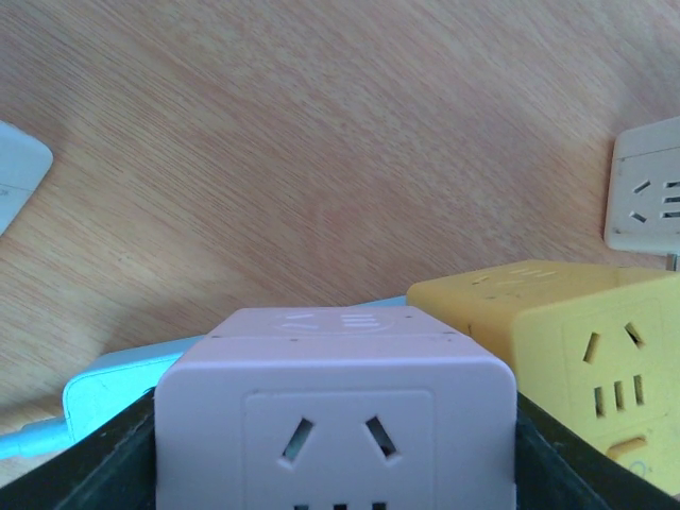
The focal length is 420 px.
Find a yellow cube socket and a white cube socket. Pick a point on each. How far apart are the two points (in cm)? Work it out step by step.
Yellow cube socket: at (587, 334), depth ≈ 10.1 cm
White cube socket: at (299, 408), depth ≈ 6.8 cm
Difference across the image ≈ 6.7 cm
Depth difference = 10.1 - 6.8 = 3.3 cm
Distance = √(difference across the image² + depth difference²) = √(6.7² + 3.3²) = 7.5 cm
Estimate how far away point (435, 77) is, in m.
0.18
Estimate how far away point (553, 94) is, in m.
0.20
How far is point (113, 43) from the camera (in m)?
0.15
